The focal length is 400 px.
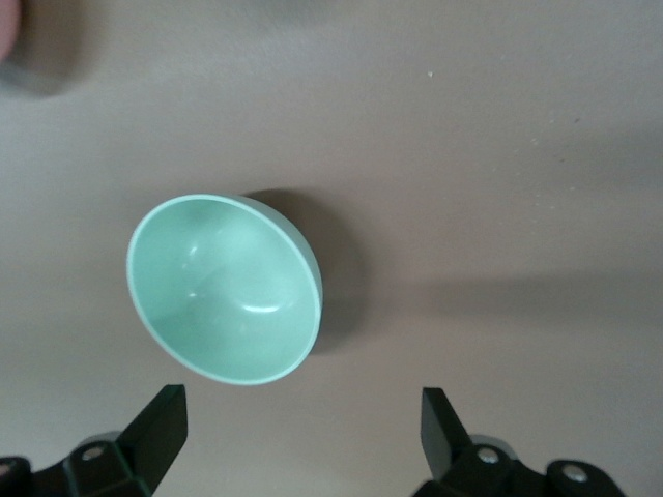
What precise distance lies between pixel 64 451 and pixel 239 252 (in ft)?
1.226

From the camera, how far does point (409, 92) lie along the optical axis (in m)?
0.236

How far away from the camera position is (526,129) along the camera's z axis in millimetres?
228

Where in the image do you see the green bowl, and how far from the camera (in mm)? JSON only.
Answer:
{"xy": [223, 289], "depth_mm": 317}

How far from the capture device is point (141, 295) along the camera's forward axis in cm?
28.0

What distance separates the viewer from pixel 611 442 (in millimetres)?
286

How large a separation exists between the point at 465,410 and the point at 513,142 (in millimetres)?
201

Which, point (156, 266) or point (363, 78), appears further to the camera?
point (156, 266)

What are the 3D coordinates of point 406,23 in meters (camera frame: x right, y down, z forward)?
(0.041, -0.128, 0.224)

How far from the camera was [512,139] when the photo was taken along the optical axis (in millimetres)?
232

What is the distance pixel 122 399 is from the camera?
404 mm

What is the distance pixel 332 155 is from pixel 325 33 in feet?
0.235

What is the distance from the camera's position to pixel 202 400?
0.375m

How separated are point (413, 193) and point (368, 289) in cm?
7.8

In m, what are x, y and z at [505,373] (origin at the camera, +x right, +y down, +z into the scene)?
(0.123, 0.089, 0.287)

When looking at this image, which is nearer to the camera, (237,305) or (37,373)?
(237,305)

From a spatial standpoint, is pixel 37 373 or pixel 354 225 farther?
pixel 37 373

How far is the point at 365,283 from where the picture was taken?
0.289 metres
